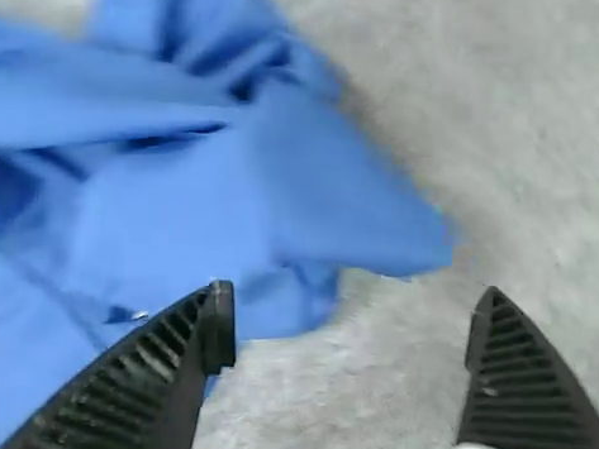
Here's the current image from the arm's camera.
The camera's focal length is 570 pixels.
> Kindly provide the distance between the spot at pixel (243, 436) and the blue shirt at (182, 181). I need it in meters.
0.119 m
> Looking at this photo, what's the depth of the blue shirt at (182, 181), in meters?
0.241 m
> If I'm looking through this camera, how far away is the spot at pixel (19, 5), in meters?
0.234 m
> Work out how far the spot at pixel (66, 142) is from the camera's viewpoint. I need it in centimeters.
23.9 cm
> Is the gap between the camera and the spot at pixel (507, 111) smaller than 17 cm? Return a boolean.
false
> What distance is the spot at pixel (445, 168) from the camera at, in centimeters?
25.4 cm
